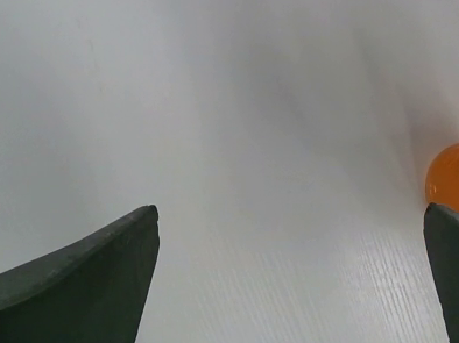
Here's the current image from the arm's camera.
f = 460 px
Operator: Please estimate how far the small translucent orange plastic dripper lies ahead of the gripper tips along its pointing axis. Give it in inches. Return JSON.
Robot: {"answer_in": 5.9}
Operator: how much do we shift the wrist sideways to center the fingers on the small translucent orange plastic dripper
Give it in inches. Return JSON. Positive means right.
Robot: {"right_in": 5.3}
